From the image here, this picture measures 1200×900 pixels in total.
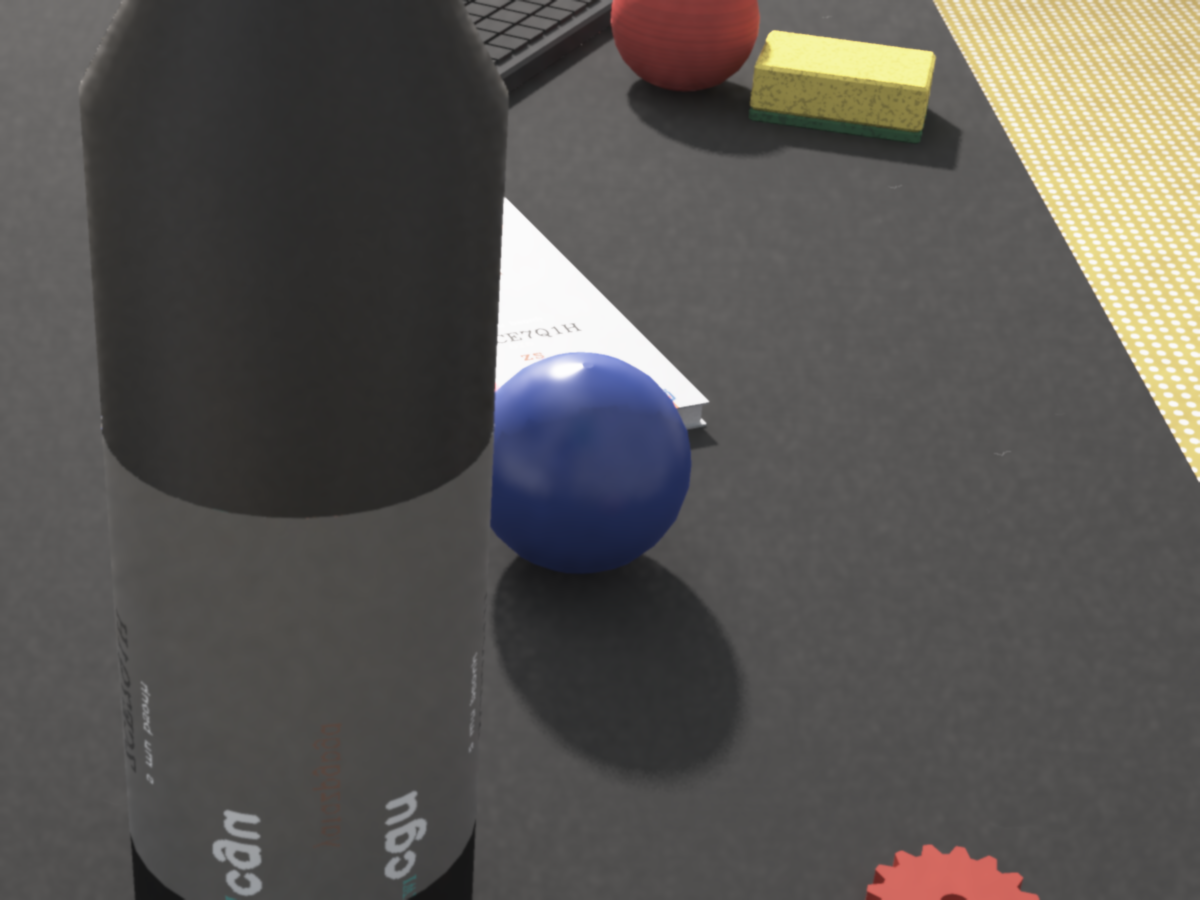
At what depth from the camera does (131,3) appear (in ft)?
1.29

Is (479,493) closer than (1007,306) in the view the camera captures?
Yes

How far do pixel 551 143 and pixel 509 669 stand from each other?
0.44 m

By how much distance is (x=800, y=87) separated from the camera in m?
1.04

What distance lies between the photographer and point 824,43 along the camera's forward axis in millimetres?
1076

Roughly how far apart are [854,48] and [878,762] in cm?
56.0

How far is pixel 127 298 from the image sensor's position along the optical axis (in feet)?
1.33

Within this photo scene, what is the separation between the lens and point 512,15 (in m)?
1.12

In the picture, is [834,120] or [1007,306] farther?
[834,120]

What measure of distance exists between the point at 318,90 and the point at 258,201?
24 mm

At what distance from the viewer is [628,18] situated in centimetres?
105.3

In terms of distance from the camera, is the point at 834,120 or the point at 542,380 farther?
the point at 834,120

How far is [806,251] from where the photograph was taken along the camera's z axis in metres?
0.92

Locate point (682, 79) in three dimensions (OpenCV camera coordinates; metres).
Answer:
(0.043, -0.195, 1.060)

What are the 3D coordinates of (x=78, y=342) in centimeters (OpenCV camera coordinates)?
(-20.7, -4.3, 80.0)

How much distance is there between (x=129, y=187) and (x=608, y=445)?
0.882 feet

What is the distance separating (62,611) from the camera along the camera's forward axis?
0.65 meters

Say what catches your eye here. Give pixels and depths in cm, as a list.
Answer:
- sponge (842, 87): 103.6 cm
